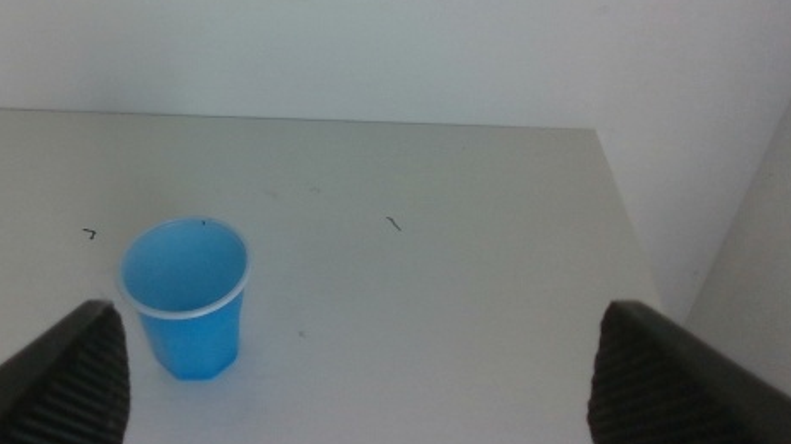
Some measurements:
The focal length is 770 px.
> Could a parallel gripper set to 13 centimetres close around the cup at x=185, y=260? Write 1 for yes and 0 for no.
1
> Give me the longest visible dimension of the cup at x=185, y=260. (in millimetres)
My estimate is 91 millimetres.
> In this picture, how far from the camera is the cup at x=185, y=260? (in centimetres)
45.0 centimetres from the camera.
